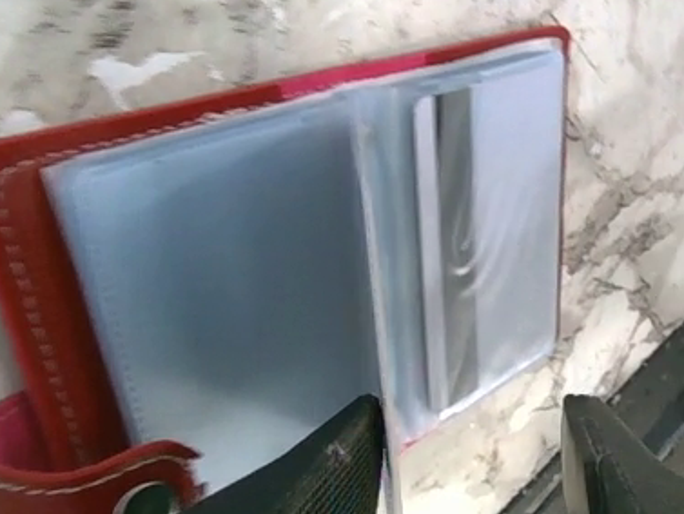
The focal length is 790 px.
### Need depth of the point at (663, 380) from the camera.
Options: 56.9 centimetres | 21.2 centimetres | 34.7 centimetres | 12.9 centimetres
34.7 centimetres

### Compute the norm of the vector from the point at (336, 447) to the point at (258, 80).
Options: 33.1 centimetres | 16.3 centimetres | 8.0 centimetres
8.0 centimetres

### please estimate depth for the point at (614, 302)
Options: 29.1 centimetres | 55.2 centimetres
29.1 centimetres

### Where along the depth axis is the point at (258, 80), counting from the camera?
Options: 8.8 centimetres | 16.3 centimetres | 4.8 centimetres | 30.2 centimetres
16.3 centimetres

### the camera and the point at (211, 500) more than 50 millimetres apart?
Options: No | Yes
Yes

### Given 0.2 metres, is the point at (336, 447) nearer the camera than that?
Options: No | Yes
Yes

